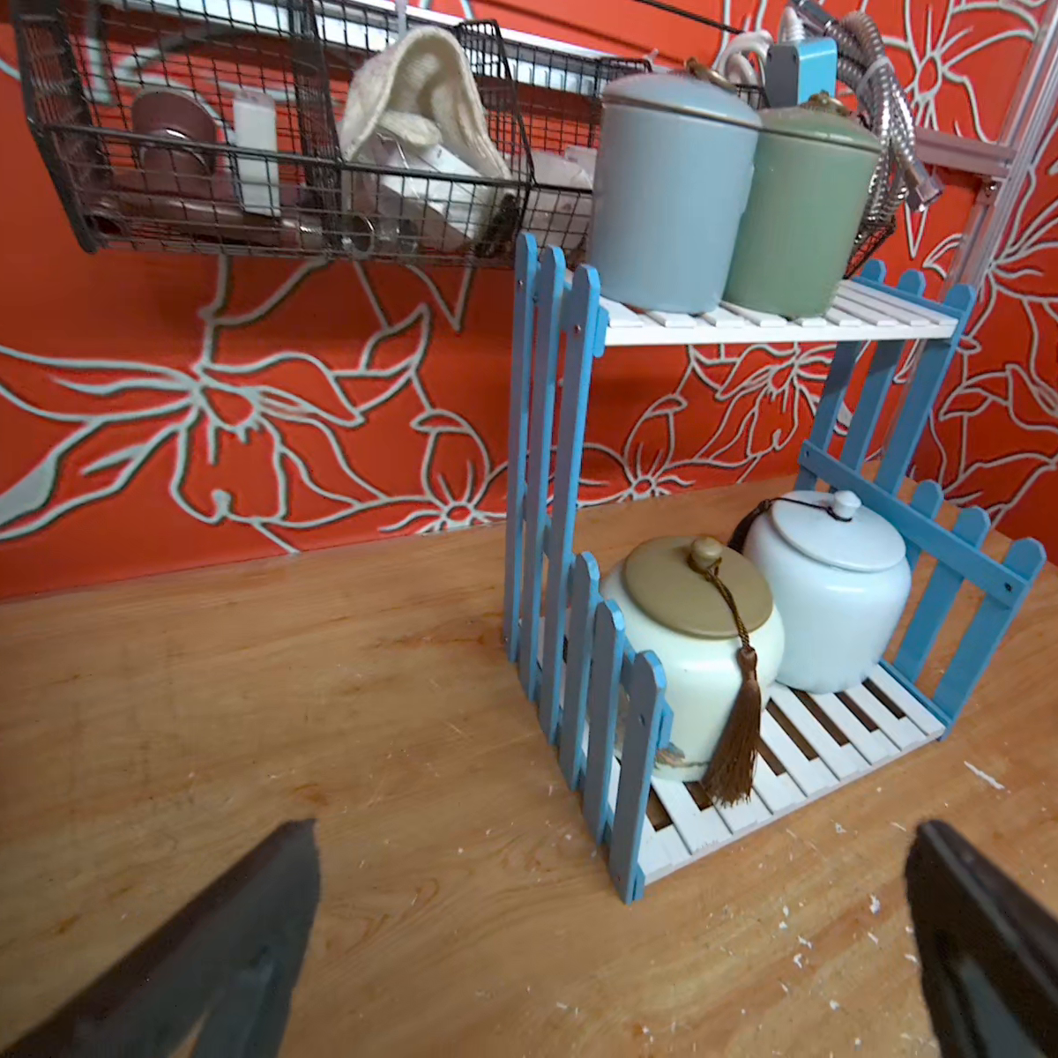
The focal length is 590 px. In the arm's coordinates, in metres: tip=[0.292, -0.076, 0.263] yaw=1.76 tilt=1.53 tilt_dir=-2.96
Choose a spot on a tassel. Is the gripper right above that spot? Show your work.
Tassel: pixel (728, 780)
Where the gripper would land: below the image
Offset right in the image ~ 0.100 m
Offset up in the image ~ 0.179 m
Image right, in the arm's axes = (cos(yaw), sin(yaw)) = (cos(1.76), sin(1.76)) = (-0.188, 0.982)
Image up, in the arm's axes = (-sin(yaw), cos(yaw)) = (-0.982, -0.188)
Move = offset right * image right + offset up * image up = 0.100 * (-0.188, 0.982) + 0.179 * (-0.982, -0.188) = (-0.195, 0.065) m
New position = tip + move = (0.292, -0.076) + (-0.195, 0.065) = (0.097, -0.011) m
Distance to move = sqrt((-0.195)**2 + 0.065**2) = 0.206 m
Lined up (within 0.02 m)? 0.206 >= 0.02, so no
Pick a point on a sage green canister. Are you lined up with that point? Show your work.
Sage green canister: pixel (816, 152)
Where the gripper would land: below the image
Offset right in the image ~ 0.092 m
Offset up in the image ~ 0.276 m
Image right, in the arm's axes = (cos(yaw), sin(yaw)) = (cos(1.76), sin(1.76)) = (-0.188, 0.982)
Image up, in the arm's axes = (-sin(yaw), cos(yaw)) = (-0.982, -0.188)
Move = offset right * image right + offset up * image up = 0.092 * (-0.188, 0.982) + 0.276 * (-0.982, -0.188) = (-0.288, 0.038) m
New position = tip + move = (0.292, -0.076) + (-0.288, 0.038) = (0.004, -0.038) m
Distance to move = sqrt((-0.288)**2 + 0.038**2) = 0.290 m
Lined up (within 0.02 m)? 0.290 >= 0.02, so no
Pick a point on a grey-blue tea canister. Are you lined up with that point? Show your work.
Grey-blue tea canister: pixel (675, 163)
Where the gripper would land: below the image
Offset right in the image ~ 0.021 m
Offset up in the image ~ 0.241 m
Image right, in the arm's axes = (cos(yaw), sin(yaw)) = (cos(1.76), sin(1.76)) = (-0.188, 0.982)
Image up, in the arm's axes = (-sin(yaw), cos(yaw)) = (-0.982, -0.188)
Move = offset right * image right + offset up * image up = 0.021 * (-0.188, 0.982) + 0.241 * (-0.982, -0.188) = (-0.241, -0.025) m
New position = tip + move = (0.292, -0.076) + (-0.241, -0.025) = (0.051, -0.101) m
Distance to move = sqrt((-0.241)**2 + (-0.025)**2) = 0.242 m
Lined up (within 0.02 m)? 0.242 >= 0.02, so no
